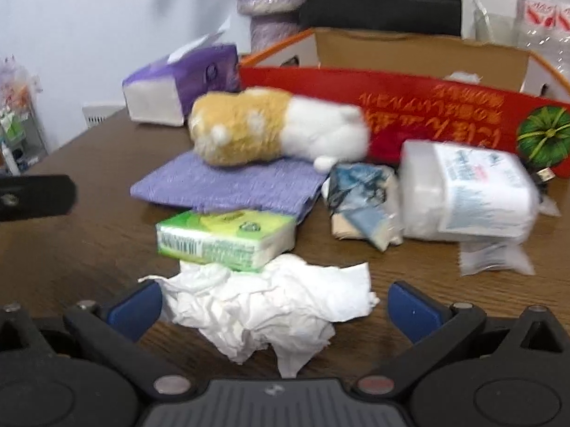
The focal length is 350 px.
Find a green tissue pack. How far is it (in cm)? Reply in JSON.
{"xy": [225, 238], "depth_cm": 16.8}
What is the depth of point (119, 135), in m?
0.404
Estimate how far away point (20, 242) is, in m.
0.245
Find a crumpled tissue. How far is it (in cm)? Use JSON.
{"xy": [270, 313], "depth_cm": 12.9}
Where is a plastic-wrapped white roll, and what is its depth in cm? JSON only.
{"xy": [468, 192], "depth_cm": 16.6}
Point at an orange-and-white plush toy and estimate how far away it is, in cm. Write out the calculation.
Pixel: (274, 131)
Edges: (188, 125), (369, 130)
Size in the image = √((369 - 188)² + (130 - 125)²) = 181 px
Actual size ≈ 13.2 cm
Depth = focal length · actual size / size in the image = 350 · 13.2 / 181 = 25.5 cm
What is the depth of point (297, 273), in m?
0.140
